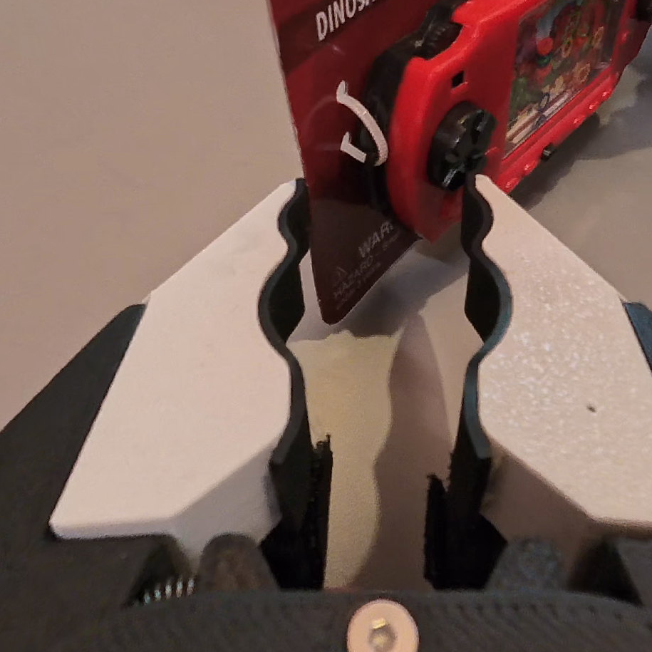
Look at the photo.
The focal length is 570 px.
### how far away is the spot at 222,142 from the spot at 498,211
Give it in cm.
13.1 centimetres.

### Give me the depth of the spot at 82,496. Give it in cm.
7.2 centimetres.

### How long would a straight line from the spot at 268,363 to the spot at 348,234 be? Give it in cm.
7.1 centimetres.

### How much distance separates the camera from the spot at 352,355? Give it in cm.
18.3 centimetres.

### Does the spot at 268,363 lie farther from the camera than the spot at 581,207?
No.

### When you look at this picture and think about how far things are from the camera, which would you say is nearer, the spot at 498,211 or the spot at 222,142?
The spot at 498,211.

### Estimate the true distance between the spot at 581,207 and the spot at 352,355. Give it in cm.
11.4 centimetres.

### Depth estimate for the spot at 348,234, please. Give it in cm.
14.7 centimetres.

